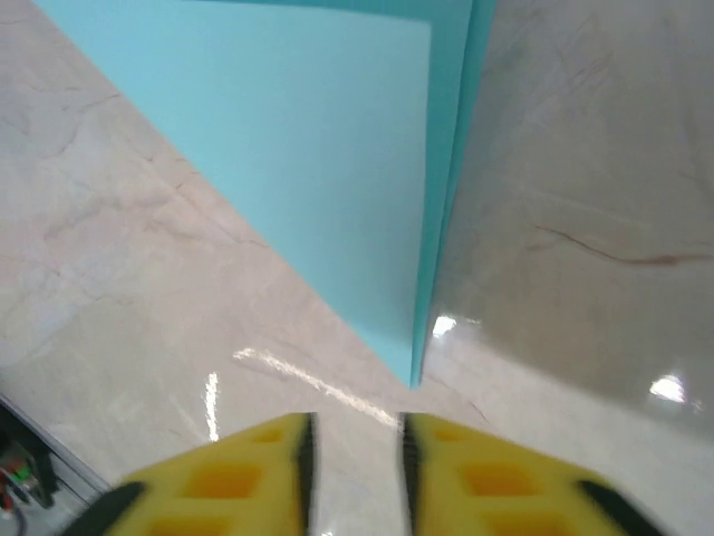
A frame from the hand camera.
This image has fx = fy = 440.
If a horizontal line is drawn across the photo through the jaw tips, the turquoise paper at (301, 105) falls above it.
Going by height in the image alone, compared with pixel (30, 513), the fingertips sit higher.
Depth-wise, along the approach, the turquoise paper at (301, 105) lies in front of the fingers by 5.0 centimetres.
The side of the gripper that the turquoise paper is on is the left.
